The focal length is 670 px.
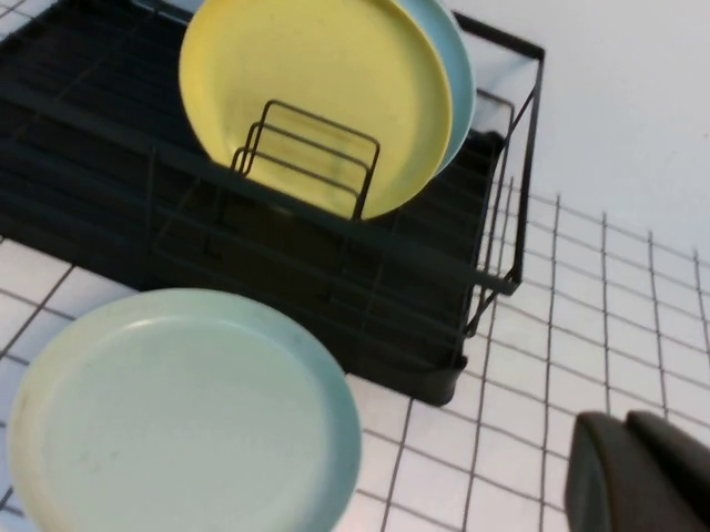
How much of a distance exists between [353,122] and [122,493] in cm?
29.1

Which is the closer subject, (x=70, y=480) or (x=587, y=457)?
(x=587, y=457)

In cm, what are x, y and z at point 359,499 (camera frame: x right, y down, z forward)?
(0.9, 14.6, 43.2)

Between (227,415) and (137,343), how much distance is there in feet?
0.24

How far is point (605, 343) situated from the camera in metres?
0.59

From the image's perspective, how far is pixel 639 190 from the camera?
689mm

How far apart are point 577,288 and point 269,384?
0.33m

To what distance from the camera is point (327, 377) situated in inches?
17.84

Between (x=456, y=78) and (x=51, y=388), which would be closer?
(x=51, y=388)

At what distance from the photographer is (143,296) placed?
435 millimetres

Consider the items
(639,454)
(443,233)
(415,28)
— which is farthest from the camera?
(443,233)

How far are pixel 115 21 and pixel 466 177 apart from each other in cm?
36.2

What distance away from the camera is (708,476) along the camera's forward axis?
3.52 inches

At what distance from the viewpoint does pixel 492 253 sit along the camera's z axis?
61.8cm

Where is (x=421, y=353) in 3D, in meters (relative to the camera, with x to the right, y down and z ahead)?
(0.056, 0.060, 0.500)

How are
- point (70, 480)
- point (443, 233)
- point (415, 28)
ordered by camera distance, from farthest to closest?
point (443, 233) → point (415, 28) → point (70, 480)

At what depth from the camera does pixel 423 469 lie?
1.506 feet

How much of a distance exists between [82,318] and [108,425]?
0.221ft

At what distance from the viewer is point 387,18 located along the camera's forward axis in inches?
17.92

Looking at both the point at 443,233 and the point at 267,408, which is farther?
the point at 443,233

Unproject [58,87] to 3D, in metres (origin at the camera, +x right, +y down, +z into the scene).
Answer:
(-0.239, -0.155, 0.562)

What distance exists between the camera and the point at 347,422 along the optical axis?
43.7cm

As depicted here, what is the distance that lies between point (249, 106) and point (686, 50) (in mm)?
382
